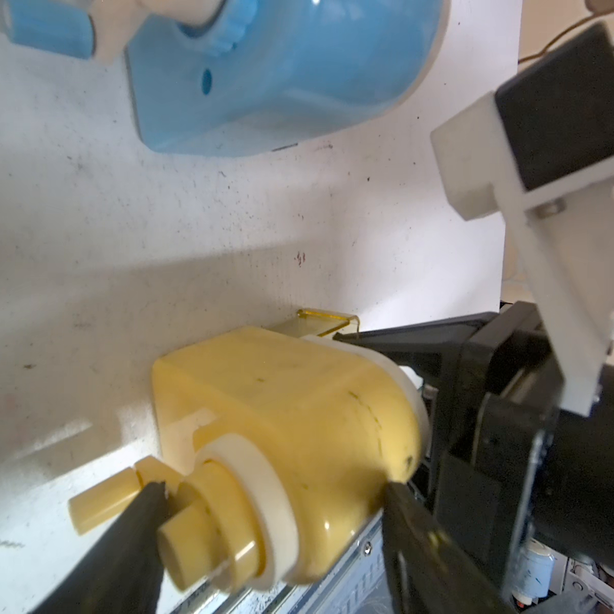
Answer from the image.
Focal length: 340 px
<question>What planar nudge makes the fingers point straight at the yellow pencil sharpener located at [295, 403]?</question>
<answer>right: 0.6cm / up: 2.2cm</answer>
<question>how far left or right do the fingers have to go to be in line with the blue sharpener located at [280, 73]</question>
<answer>right: 0.1cm</answer>
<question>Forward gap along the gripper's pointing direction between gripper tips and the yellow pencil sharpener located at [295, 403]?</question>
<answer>approximately 1.2cm</answer>
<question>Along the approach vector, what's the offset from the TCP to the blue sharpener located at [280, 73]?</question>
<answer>approximately 2.2cm</answer>
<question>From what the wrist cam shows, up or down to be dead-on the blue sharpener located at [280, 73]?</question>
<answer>up</answer>
